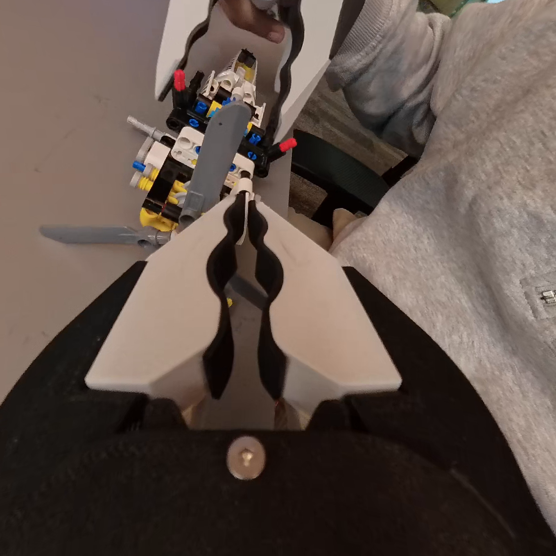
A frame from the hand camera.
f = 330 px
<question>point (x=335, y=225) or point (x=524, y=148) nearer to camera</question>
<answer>point (x=524, y=148)</answer>
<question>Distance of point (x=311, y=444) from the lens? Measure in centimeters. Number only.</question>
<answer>5.7</answer>
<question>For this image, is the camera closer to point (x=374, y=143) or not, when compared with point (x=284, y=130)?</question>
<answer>no</answer>
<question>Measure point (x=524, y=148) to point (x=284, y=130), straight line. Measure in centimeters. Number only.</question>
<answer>15.7</answer>
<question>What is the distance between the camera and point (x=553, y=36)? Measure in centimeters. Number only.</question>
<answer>23.1</answer>
